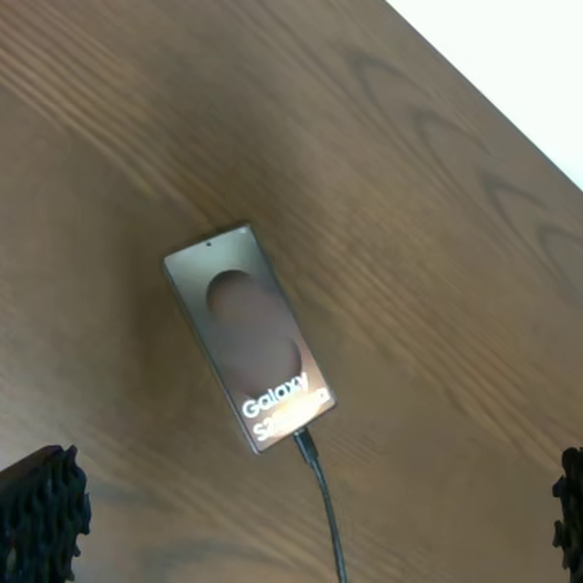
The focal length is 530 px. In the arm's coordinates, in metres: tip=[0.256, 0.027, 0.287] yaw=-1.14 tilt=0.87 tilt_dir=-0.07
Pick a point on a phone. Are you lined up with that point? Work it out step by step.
Phone: pixel (279, 391)
Going straight down, the gripper lands at: (103, 452)
Error right in the image: about 0.118 m
Error up in the image: about 0.046 m
Image right, in the arm's axes = (cos(yaw), sin(yaw)) = (cos(-1.14), sin(-1.14)) = (0.418, -0.909)
Image up, in the arm's axes = (-sin(yaw), cos(yaw)) = (0.909, 0.418)
Move = error right * image right + error up * image up = 0.118 * (0.418, -0.909) + 0.046 * (0.909, 0.418) = (0.091, -0.088) m
Goal = tip + move = (0.256, 0.027) + (0.091, -0.088) = (0.347, -0.061) m
Distance to move = sqrt(0.091^2 + (-0.088)^2) = 0.127 m
Lined up (within 0.02 m)? 0.127 >= 0.02, so no
